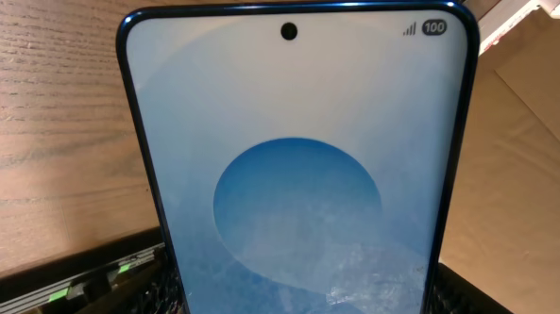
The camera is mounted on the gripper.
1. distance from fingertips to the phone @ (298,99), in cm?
approximately 5.7 cm
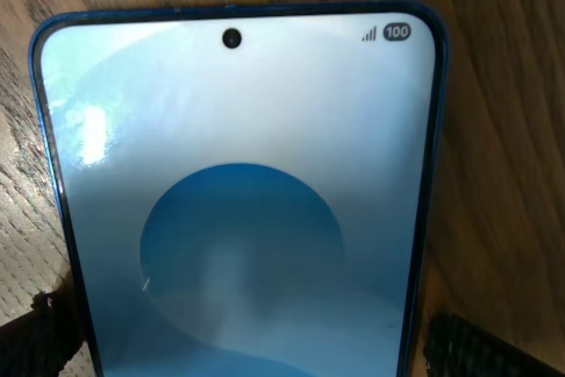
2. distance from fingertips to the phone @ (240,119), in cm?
approximately 5.4 cm
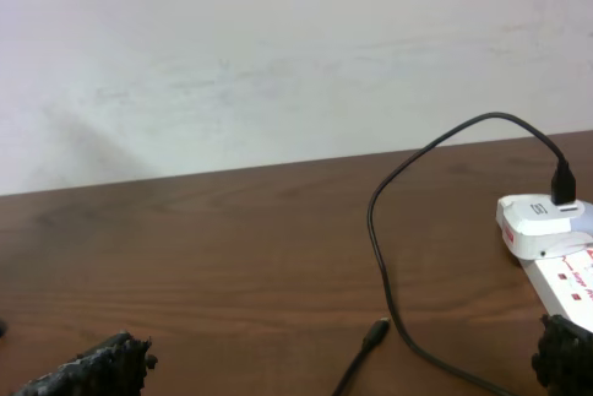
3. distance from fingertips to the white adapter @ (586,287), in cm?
approximately 26.8 cm
